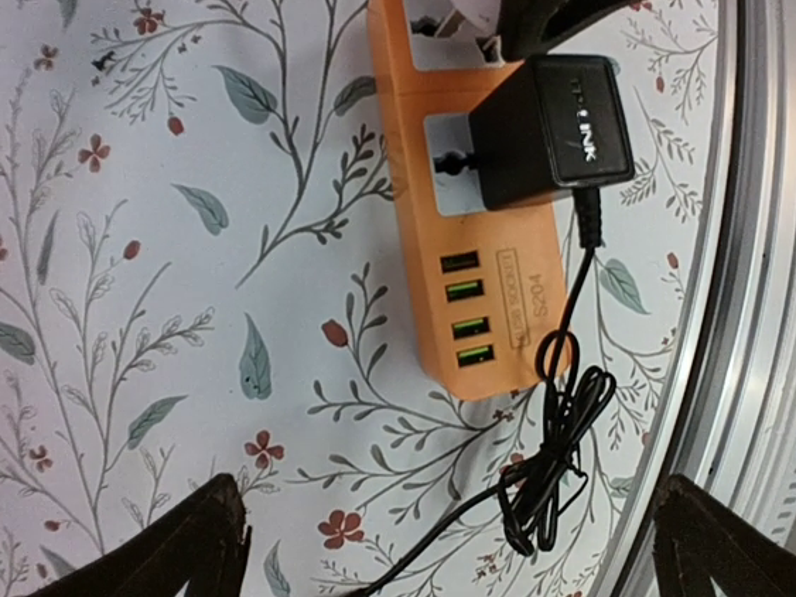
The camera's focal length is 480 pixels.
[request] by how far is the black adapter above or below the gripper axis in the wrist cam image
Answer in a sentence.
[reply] In the end effector frame, the vertical misalignment between the approach axis and the black adapter is 6.8 cm up.
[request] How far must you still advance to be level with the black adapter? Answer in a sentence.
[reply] The approach depth from the fingertips to the black adapter is about 5.0 cm.
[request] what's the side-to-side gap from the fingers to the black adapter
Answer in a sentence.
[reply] The lateral shift required before the jaws line up with the black adapter is 2.3 cm to the right.
